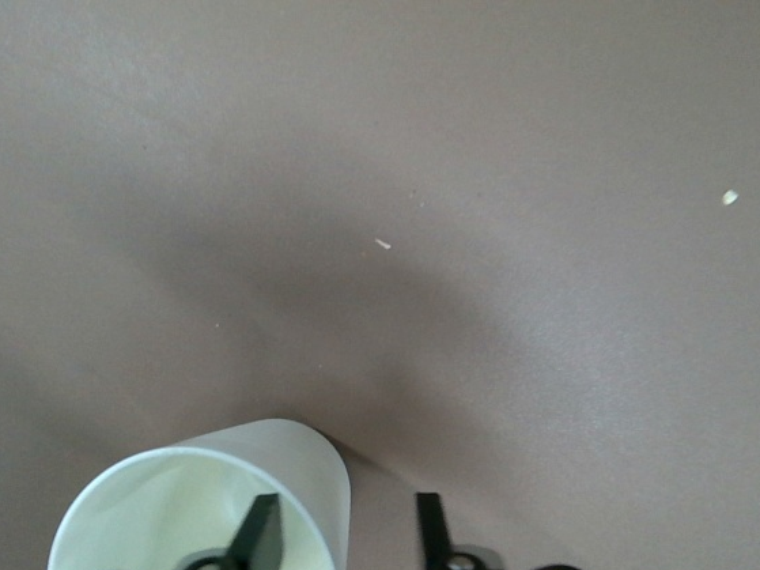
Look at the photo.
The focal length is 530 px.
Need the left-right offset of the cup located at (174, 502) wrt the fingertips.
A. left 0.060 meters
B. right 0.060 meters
A

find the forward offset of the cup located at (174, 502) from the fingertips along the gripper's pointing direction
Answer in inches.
0.6 inches.

